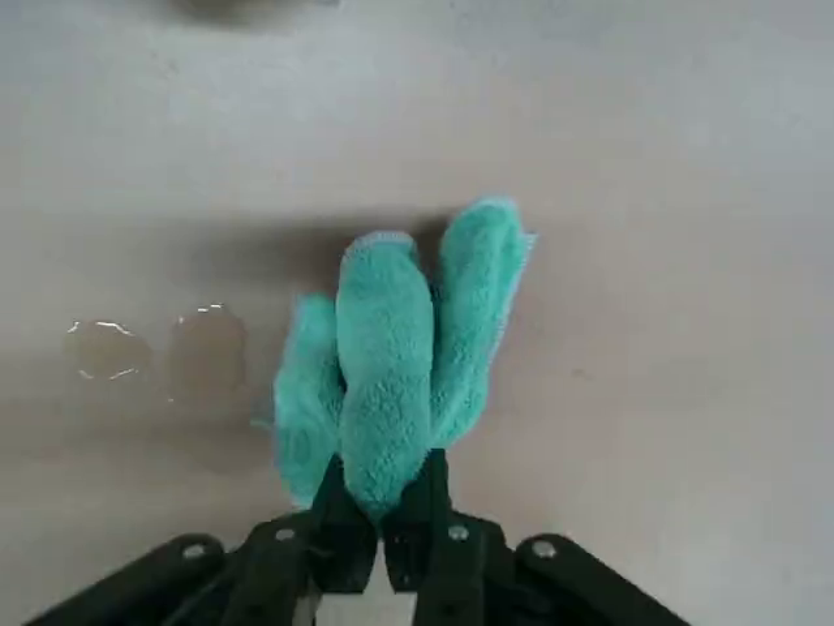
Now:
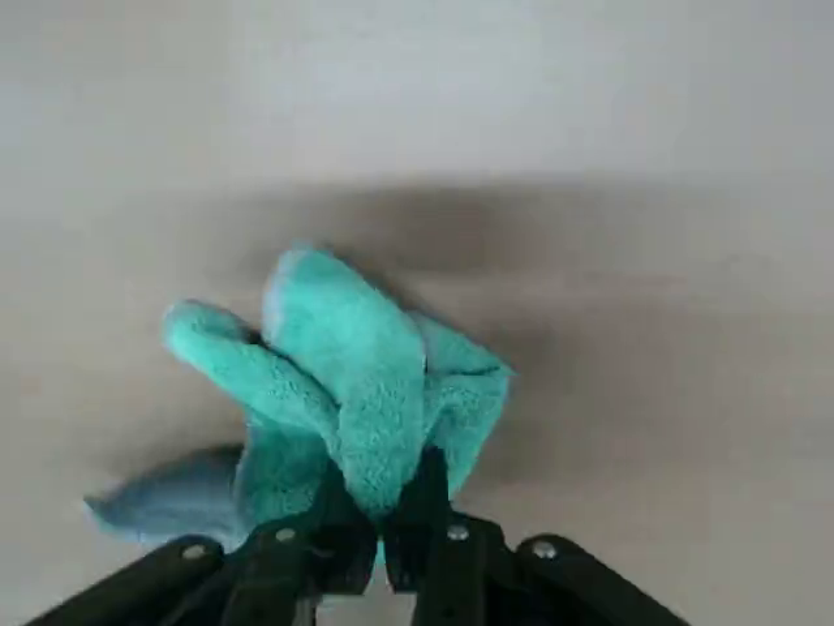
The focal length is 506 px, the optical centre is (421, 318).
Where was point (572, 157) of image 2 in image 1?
[194, 165]
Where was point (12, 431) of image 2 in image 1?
out of view
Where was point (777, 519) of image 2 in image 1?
hidden
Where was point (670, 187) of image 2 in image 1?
[269, 190]
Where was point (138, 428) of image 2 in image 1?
out of view
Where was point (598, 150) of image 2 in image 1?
[213, 161]
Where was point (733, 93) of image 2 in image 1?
[301, 129]
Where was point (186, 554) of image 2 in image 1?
on the gripper
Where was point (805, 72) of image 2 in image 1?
[345, 121]
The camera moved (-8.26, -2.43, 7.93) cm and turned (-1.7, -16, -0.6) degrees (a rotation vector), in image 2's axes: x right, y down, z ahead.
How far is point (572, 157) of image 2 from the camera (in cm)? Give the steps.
In image 1: (194, 165)
Lens distortion: small
Corrected for the turn = (194, 165) rotated by (1.7, 16, 0.6) degrees = (349, 160)
Parallax in x = 349 - 572 = -223 px
Pixels from centre = 349 - 421 = -72 px
Depth = (focal length · move right - pixels from centre · move ahead) / parallax = (506 · (-8.26) - (-72) · 7.93) / (-223) = (-4179.56 - (-570.96)) / (-223) = -3608.6 / (-223) = 16.2 cm
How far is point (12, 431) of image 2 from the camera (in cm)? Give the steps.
In image 1: out of view, so can't triangulate
Estimated depth ≈ 20.4 cm
